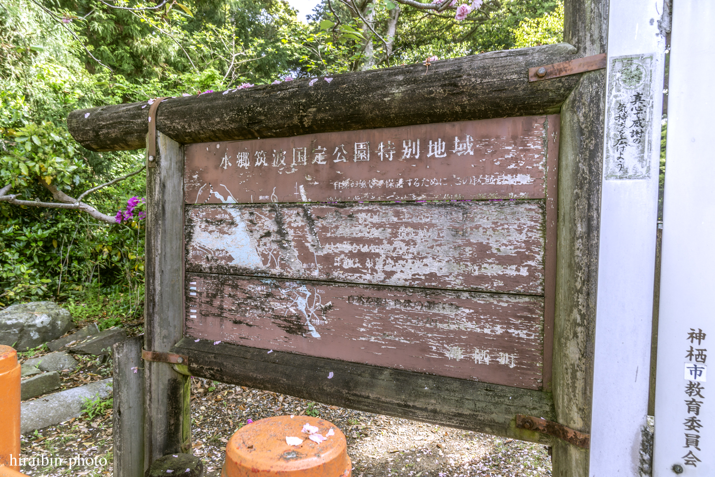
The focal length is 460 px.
**Tell me: the weathered wooden signboard at pixel (x=377, y=244) or the wooden post at pixel (x=164, y=304), which is nearer the camera?
(a) the wooden post (b) the weathered wooden signboard**
(b)

**What is the longest dimension of the weathered wooden plank at pixel (x=342, y=101)?
(a) 5.0 ft (b) 16.8 ft (c) 9.1 ft (d) 30.9 ft**
(a)

**Not the length, the width: how wide is the weathered wooden signboard at pixel (x=377, y=244)?
(a) 8.5 ft (b) 4.4 ft**
(b)

**How wide is the wooden post at pixel (x=164, y=304) from the gripper's point of view?**
0.4 ft

